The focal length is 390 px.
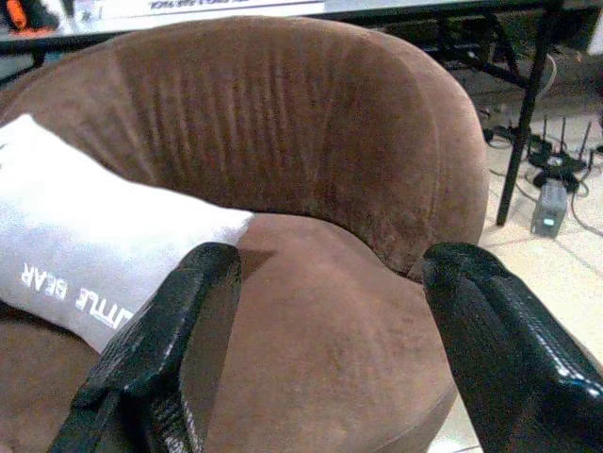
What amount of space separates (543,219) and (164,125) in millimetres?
1146

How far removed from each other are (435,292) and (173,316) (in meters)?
0.063

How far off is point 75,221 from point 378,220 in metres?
0.422

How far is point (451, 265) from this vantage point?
8.5cm

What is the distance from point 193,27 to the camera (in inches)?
29.90

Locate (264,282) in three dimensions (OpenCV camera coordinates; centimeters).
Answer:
(-6.0, 8.4, 58.2)

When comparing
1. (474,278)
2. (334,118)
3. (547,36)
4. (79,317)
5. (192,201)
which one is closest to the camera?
(474,278)

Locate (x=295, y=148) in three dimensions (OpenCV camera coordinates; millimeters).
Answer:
(-17, -146, 728)

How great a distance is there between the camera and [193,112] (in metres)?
0.742

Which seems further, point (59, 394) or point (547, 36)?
point (547, 36)

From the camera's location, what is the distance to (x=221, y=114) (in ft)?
2.429

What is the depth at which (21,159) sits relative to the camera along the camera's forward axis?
0.515 metres

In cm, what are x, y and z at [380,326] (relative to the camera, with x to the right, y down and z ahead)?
(10.2, 13.3, 51.9)

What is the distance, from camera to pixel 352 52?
2.209 ft

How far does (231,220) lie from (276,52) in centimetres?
36.4

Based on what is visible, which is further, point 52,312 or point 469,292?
point 52,312

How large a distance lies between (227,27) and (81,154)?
0.376 m

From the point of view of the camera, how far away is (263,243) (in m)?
0.681

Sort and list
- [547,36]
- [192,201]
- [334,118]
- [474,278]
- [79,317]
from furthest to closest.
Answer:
[547,36]
[334,118]
[192,201]
[79,317]
[474,278]

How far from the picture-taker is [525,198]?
1.405 meters

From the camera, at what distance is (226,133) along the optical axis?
2.444 feet

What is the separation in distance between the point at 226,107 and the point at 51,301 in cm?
45.2

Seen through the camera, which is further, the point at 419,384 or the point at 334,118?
the point at 334,118
